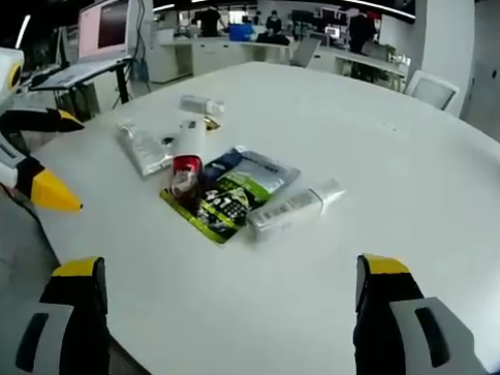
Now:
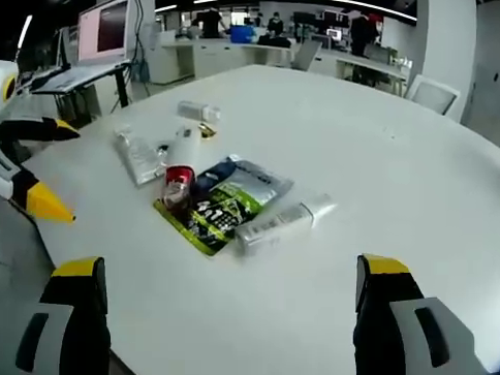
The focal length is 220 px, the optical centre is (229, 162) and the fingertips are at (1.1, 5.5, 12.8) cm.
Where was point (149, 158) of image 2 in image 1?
[154, 150]
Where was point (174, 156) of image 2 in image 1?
[179, 147]
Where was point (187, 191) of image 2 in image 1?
[195, 179]
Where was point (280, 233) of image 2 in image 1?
[291, 219]
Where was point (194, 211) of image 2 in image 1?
[203, 200]
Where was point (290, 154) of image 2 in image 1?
[295, 145]
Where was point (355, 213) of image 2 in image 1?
[359, 202]
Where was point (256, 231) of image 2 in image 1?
[268, 217]
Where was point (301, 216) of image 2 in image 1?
[311, 202]
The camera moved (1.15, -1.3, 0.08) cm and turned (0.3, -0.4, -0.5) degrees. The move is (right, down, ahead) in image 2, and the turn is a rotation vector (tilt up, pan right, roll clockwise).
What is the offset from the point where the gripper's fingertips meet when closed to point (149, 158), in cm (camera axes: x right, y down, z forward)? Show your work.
In image 1: (154, 150)
Lens distortion: small
Without the rotation = (154, 150) rotated by (-0.3, 0.4, 0.5) degrees = (156, 151)
Parallax in x = 156 − 149 = 7 px, too small to triangulate
Depth ≈ 33.9 cm
Right of the camera ≈ -13.0 cm
Down from the camera ≈ -0.6 cm
Offset = (right, down, depth) − fingertips = (-13.0, -0.6, 33.9) − (1.1, 5.5, 12.8) = (-14.1, -6.1, 21.1) cm
Between the fingers? no
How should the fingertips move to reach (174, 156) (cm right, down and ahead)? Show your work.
In image 1: (179, 147)
Lens distortion: small
Without the rotation = (179, 147) rotated by (-0.3, 0.4, 0.5) degrees = (181, 148)
Parallax in y = 148 − 156 = -8 px, too small to triangulate
Depth ≈ 31.5 cm
Right of the camera ≈ -8.2 cm
Down from the camera ≈ -0.8 cm
Offset = (right, down, depth) − fingertips = (-8.2, -0.8, 31.5) − (1.1, 5.5, 12.8) = (-9.3, -6.3, 18.7) cm
Between the fingers? no
